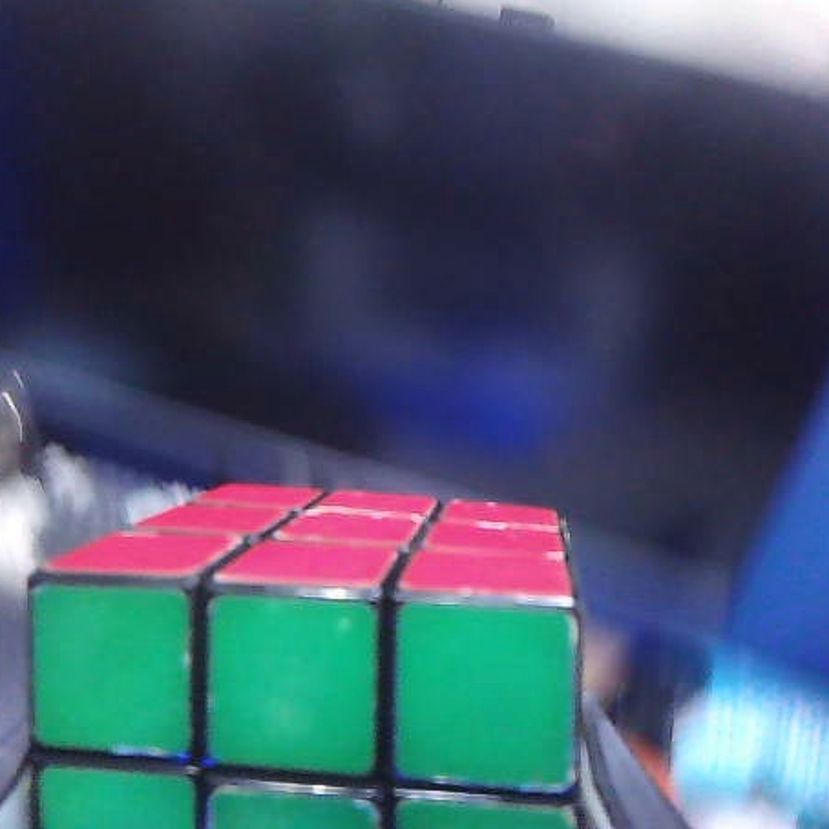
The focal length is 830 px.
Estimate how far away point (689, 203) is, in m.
0.47
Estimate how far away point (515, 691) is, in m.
0.08
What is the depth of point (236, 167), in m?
0.53
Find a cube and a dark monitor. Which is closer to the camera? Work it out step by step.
Cube: at (294, 614), depth ≈ 8.2 cm
Dark monitor: at (501, 262), depth ≈ 50.8 cm
Comparison: 8.2 < 50.8
Answer: cube
